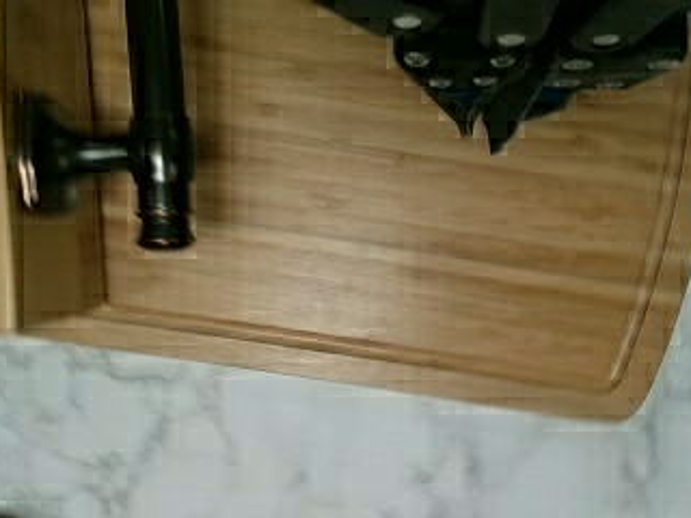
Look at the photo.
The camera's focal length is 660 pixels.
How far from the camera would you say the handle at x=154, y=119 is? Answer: About 10.9 inches
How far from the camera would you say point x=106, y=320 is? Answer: About 14.0 inches
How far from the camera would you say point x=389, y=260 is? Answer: About 13.8 inches
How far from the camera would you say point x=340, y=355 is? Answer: About 14.0 inches
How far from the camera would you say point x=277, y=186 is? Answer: About 13.8 inches
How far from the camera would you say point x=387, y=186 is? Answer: About 13.8 inches
